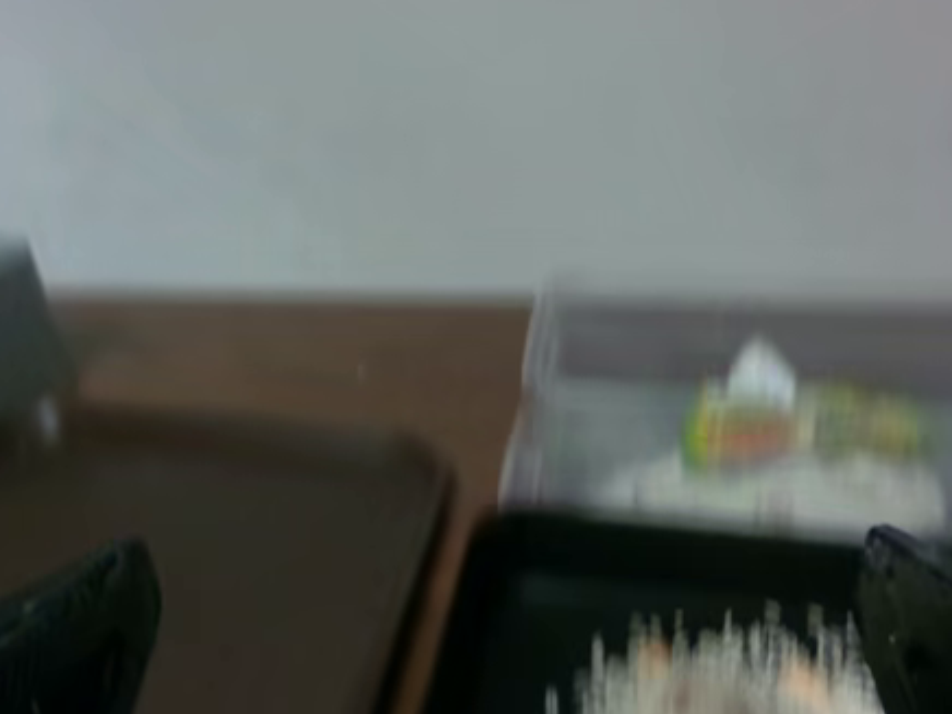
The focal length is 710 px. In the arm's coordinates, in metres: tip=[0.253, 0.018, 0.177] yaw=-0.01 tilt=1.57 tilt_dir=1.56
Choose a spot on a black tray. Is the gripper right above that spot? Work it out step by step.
Black tray: at (568, 575)
Where the gripper would land: below the picture
Offset right in the picture ≈ 0.028 m
Offset up in the picture ≈ 0.182 m
Picture right, in the arm's axes = (cos(yaw), sin(yaw)) = (cos(-0.01), sin(-0.01)) = (1.000, -0.010)
Picture up, in the arm's axes = (-sin(yaw), cos(yaw)) = (0.010, 1.000)
Move = offset right · picture right + offset up · picture up = 0.028 · (1.000, -0.010) + 0.182 · (0.010, 1.000) = (0.030, 0.182) m
Target = tip + move = (0.253, 0.018) + (0.030, 0.182) = (0.283, 0.200) m
Distance to move = √(0.030² + 0.182²) = 0.184 m
Lined up (within 0.02 m)? 0.184 ≥ 0.02, so no
